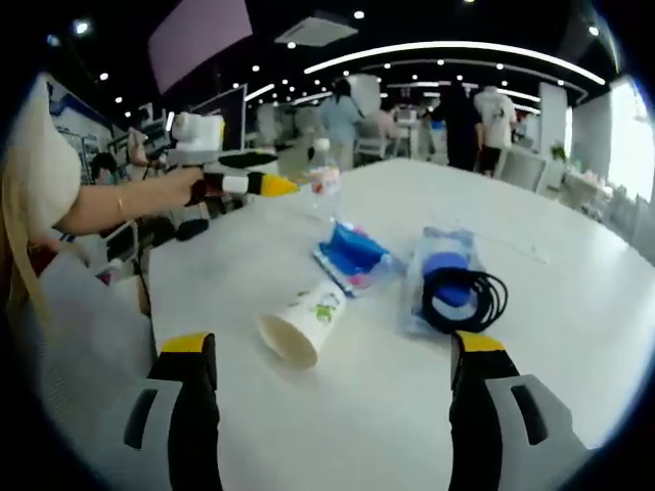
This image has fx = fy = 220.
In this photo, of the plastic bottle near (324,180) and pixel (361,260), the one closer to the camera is pixel (361,260).
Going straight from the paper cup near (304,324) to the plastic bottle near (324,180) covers 31 cm.
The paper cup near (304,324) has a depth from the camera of 18 cm.
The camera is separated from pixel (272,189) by 27 cm.
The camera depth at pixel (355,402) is 16 cm.
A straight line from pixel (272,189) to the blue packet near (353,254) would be 15 cm long.
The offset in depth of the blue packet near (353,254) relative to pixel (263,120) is -409 cm.
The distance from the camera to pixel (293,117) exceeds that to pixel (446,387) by 440 cm.
